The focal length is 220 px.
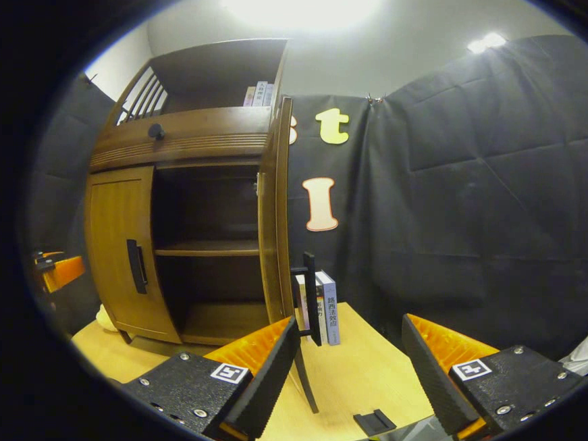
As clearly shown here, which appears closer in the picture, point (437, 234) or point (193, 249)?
point (193, 249)

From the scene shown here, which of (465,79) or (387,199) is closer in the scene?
(465,79)

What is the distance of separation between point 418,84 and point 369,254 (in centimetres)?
109.0

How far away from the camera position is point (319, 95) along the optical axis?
1.30 metres

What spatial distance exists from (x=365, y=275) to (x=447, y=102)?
1059mm

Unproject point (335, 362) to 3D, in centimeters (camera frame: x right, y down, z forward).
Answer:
(9.2, 48.2, 51.4)

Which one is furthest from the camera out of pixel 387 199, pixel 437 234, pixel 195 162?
pixel 387 199

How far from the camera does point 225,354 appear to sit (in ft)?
0.31

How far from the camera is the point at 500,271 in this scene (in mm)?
395

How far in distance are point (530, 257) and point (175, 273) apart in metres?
1.24

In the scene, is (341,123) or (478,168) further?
(341,123)

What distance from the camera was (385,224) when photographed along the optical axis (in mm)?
952

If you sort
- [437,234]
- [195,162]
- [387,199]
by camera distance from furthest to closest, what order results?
[387,199] → [437,234] → [195,162]

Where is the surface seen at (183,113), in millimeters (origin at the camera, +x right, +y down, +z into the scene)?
(-313, -304, 453)

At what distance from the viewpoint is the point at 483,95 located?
1.386 feet

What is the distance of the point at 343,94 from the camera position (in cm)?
130.1

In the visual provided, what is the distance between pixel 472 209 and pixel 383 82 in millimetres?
1397

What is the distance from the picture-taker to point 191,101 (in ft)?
2.46

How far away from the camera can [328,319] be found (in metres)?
0.63

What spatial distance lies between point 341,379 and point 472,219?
68.3 centimetres

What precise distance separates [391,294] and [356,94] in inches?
59.76

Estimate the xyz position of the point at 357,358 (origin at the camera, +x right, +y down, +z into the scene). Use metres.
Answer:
(0.159, 0.476, 0.511)

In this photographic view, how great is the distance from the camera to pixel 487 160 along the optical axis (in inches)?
17.87
